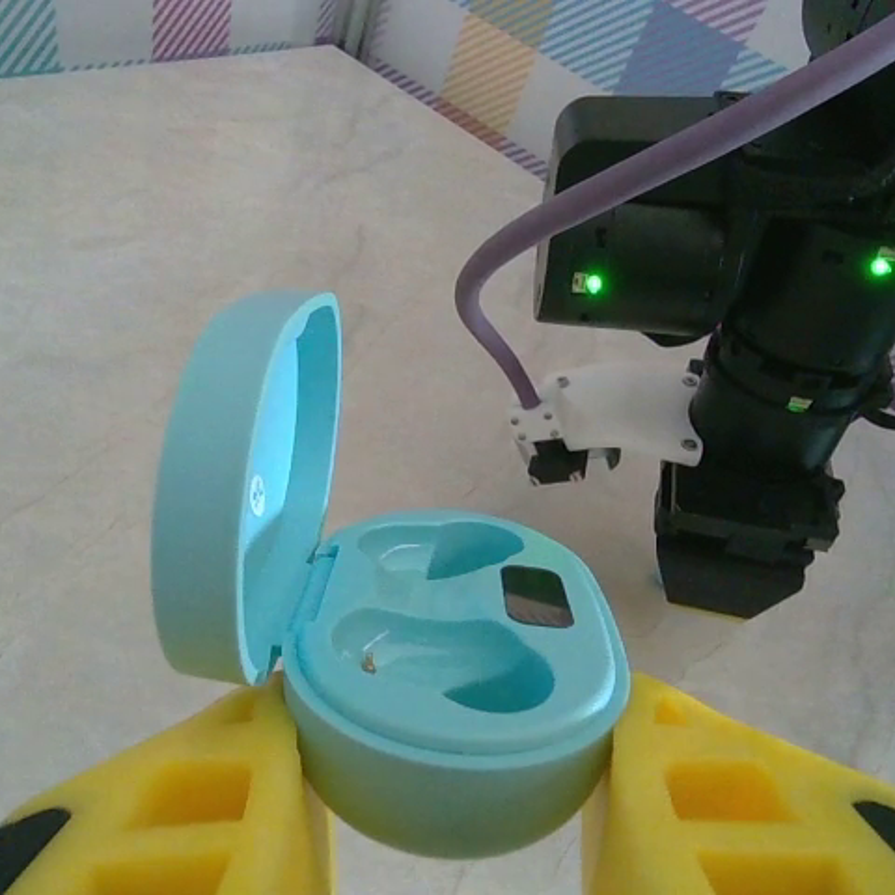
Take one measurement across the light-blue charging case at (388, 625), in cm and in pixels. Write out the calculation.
Real size ≈ 5.5 cm
Edges: (176, 399), (567, 817)
Apparent size = √((567 - 176)² + (817 - 399)²) = 572 px
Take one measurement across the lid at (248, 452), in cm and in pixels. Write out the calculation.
Real size ≈ 4.1 cm
Edges: (211, 678), (275, 293)
Apparent size = √((275 - 211)² + (678 - 293)²) = 390 px
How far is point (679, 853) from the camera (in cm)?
5.5
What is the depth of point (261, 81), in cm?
63.8
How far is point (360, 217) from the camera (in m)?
0.54
